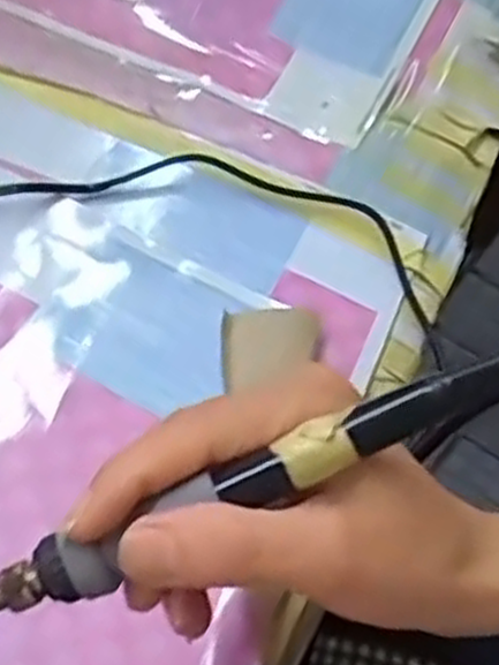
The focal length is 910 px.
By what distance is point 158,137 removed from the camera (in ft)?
1.50

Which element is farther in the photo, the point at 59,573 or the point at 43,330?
the point at 43,330

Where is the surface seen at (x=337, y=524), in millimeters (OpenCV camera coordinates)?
(23, 50, 239)

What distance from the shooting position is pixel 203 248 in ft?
1.38

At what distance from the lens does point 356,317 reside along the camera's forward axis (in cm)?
41.6

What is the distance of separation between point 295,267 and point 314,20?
17.3 cm

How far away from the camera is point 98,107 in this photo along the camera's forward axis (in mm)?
465

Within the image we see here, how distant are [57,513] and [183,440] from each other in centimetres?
11.9

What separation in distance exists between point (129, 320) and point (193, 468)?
16.1 centimetres

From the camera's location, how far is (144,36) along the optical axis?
1.657 ft

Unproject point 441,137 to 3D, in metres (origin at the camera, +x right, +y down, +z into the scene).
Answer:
(0.101, -0.103, 0.496)

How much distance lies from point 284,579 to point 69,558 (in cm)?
5.7

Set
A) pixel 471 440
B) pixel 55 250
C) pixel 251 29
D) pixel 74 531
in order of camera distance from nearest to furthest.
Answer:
pixel 74 531, pixel 55 250, pixel 251 29, pixel 471 440

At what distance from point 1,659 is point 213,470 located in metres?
0.12

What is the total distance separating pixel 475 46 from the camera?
0.52m

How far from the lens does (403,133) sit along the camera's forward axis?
48.8 cm

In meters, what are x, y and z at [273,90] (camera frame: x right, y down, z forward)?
(0.012, -0.130, 0.493)

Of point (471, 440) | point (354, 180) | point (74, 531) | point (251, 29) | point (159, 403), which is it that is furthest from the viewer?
point (471, 440)

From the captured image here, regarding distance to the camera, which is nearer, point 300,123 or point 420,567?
point 420,567

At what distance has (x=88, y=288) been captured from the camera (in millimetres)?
401

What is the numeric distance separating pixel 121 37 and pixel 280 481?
13.35 inches

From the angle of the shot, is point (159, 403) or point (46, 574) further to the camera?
point (159, 403)

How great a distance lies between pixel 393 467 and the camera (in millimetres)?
254
